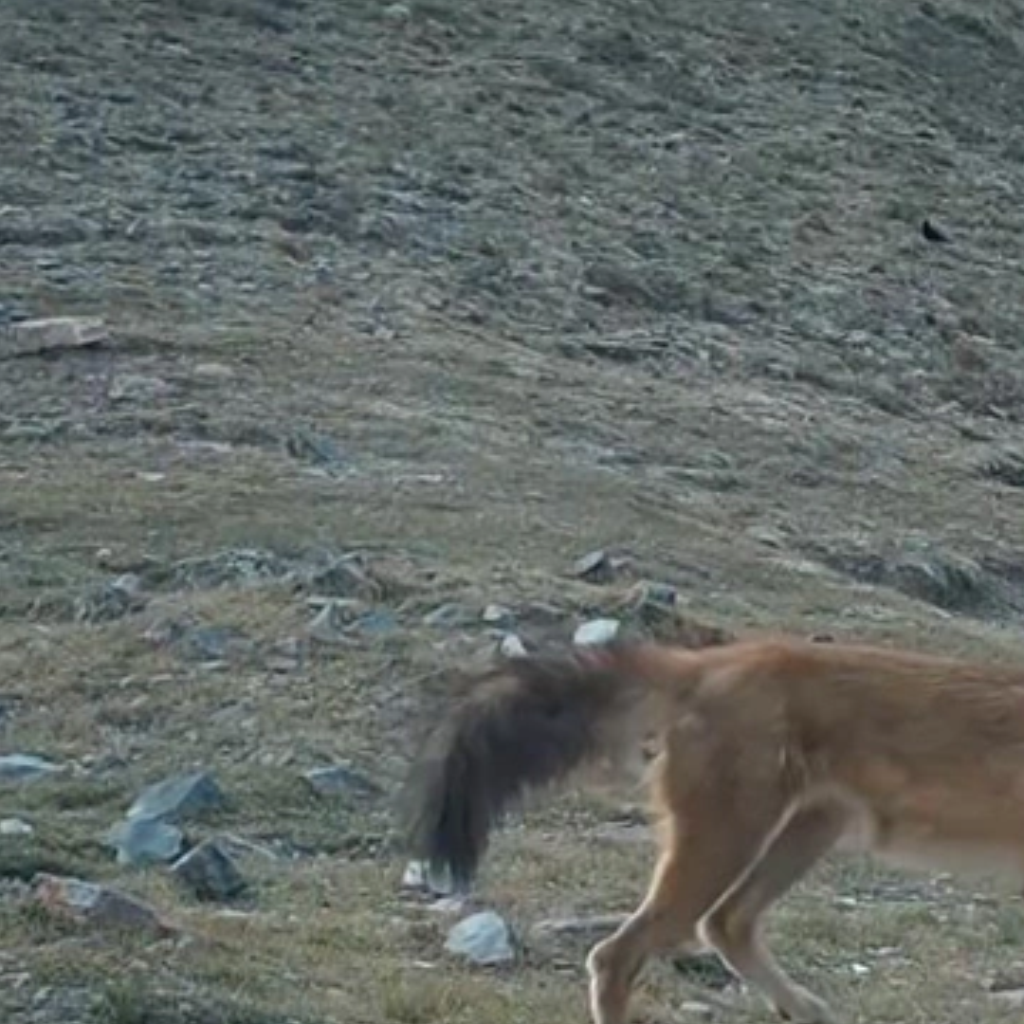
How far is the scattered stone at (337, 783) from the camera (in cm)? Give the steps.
Edges: (300, 778), (384, 789)
Actual size ≈ 40.5 cm
Size in pixels = √((384 - 300)² + (789 - 778)²) = 85 px
Focal length ≈ 3240 px
Depth = focal length · actual size / size in pixels = 3240 · 40.5 / 85 = 1543.8 cm
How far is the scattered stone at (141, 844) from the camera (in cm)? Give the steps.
Edges: (106, 844), (185, 837)
Actual size ≈ 34.6 cm
Size in pixels = √((185 - 106)² + (844 - 837)²) = 79 px
Depth = focal length · actual size / size in pixels = 3240 · 34.6 / 79 = 1419.0 cm
